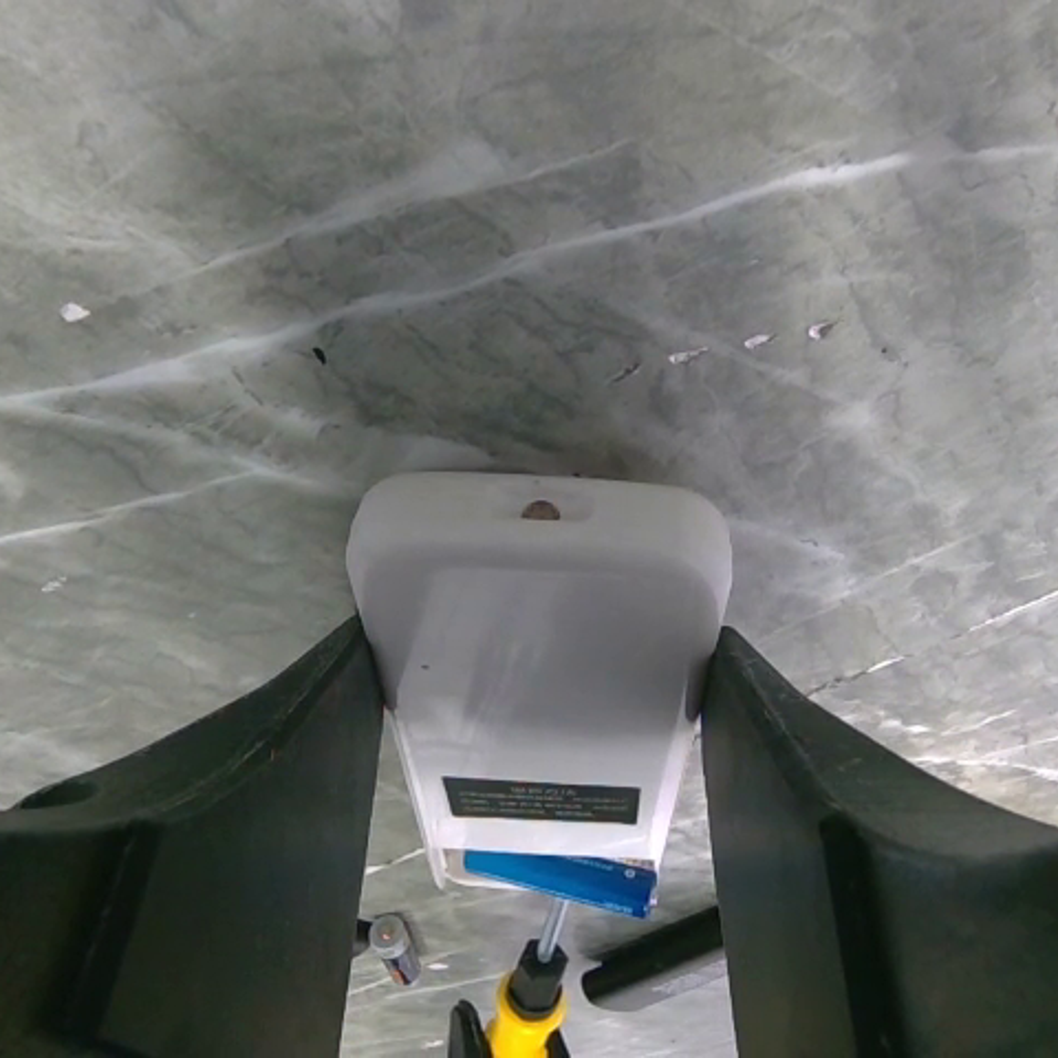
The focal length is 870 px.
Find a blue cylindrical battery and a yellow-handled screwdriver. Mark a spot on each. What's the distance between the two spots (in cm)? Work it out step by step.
Blue cylindrical battery: at (567, 882), depth ≈ 18.8 cm
Yellow-handled screwdriver: at (527, 1019), depth ≈ 23.0 cm
Difference in the image plane ≈ 5.5 cm
Depth difference = 23.0 − 18.8 = 4.2 cm
Distance = √(difference in the image plane² + depth difference²) = √(5.5² + 4.2²) = 6.9 cm
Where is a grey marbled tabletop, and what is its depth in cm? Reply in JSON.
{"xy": [876, 265], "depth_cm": 11.4}
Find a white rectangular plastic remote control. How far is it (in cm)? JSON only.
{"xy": [541, 640], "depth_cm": 12.6}
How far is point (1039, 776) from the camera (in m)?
0.27
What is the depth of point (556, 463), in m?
0.13
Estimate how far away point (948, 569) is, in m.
0.17
